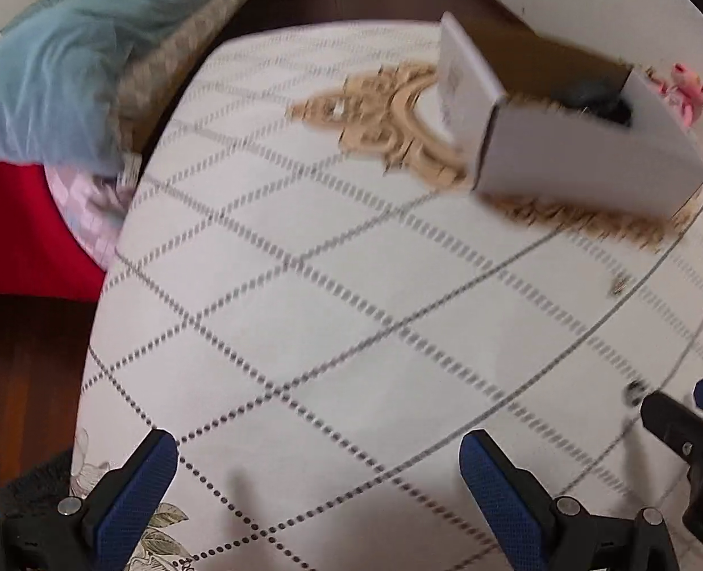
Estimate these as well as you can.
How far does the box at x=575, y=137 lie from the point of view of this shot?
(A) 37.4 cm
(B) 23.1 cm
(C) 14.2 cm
(C)

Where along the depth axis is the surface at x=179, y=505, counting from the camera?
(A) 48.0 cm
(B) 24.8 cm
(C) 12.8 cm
(C)

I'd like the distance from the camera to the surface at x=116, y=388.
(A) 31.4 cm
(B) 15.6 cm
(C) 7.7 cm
(B)

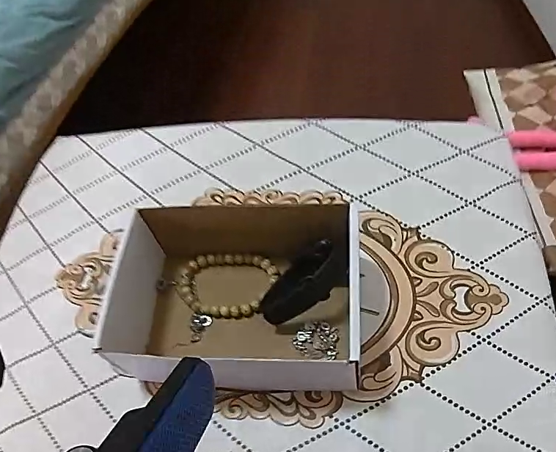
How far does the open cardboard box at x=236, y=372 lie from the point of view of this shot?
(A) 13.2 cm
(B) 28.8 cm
(B)

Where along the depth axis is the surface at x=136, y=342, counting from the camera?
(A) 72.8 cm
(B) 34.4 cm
(B)

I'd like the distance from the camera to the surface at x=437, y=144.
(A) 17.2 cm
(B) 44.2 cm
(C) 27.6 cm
(B)

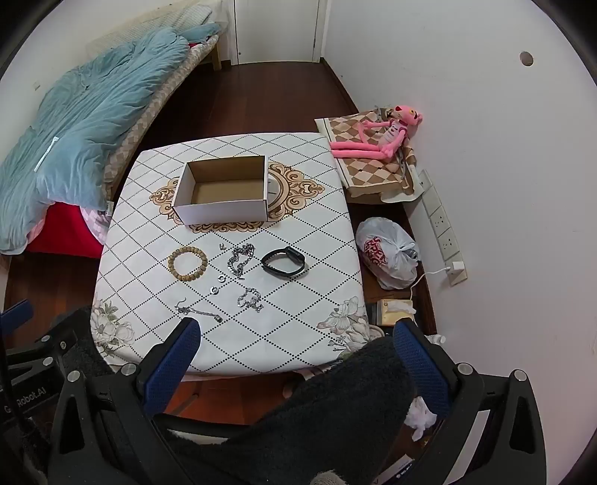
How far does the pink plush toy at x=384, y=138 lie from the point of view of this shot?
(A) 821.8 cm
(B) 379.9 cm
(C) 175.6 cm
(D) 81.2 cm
(D)

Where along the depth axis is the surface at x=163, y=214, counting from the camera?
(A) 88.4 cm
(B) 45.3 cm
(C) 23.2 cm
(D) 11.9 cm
(B)

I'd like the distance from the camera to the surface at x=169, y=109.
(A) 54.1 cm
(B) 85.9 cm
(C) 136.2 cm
(C)

